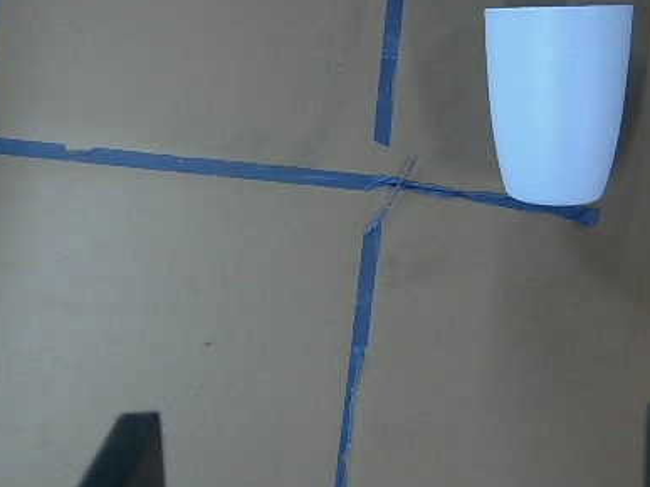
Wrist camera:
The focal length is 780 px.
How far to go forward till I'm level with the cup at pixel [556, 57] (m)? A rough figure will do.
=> Roughly 0.25 metres
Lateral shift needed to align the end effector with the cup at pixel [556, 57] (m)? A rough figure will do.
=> Right 0.10 metres
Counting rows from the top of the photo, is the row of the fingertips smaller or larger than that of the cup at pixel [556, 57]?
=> Larger
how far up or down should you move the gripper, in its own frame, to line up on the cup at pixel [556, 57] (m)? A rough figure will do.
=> Up 0.08 metres
